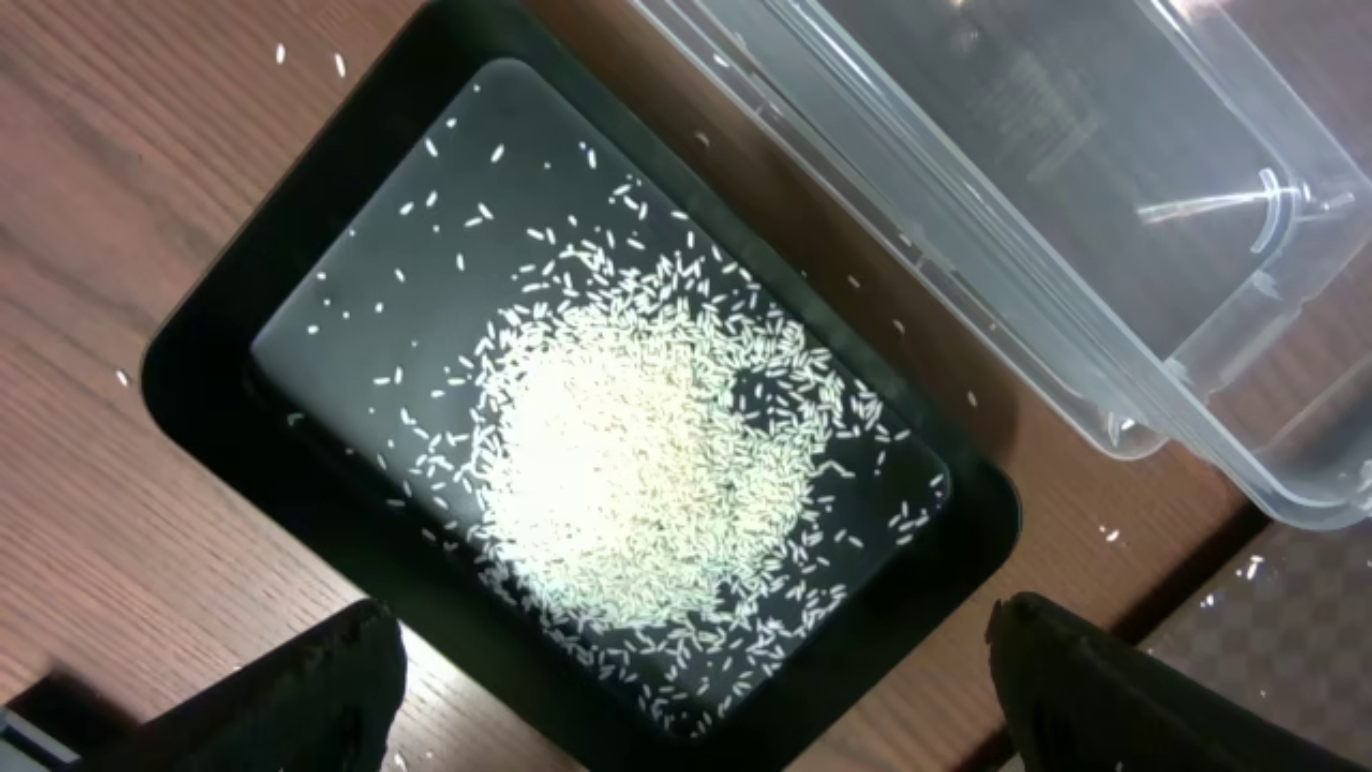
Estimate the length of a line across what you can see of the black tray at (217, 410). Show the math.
Real span: about 27.9 cm
Edge pixels: (291, 169), (846, 706)
Apparent span = sqrt((846 - 291)^2 + (706 - 169)^2) = 772 px
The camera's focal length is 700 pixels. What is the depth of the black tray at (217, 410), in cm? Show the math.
Depth = focal length * real span / apparent span = 700 * 27.9 / 772 = 25.3 cm
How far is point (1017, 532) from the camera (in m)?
0.25
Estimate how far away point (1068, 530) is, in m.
0.29
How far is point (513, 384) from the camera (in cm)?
27.3
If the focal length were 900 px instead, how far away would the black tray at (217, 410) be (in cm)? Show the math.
Depth = focal length * real span / apparent span = 900 * 27.9 / 772 = 32.5 cm
